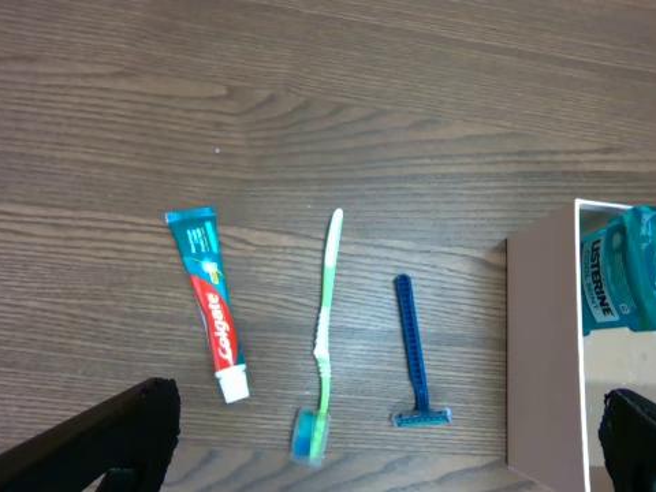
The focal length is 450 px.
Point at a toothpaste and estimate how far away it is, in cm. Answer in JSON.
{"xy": [190, 223], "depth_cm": 32.7}
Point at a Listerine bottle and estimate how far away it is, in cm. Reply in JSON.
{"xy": [649, 260], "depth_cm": 25.0}
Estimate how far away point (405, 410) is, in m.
0.335
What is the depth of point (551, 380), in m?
0.290
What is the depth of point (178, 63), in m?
0.367
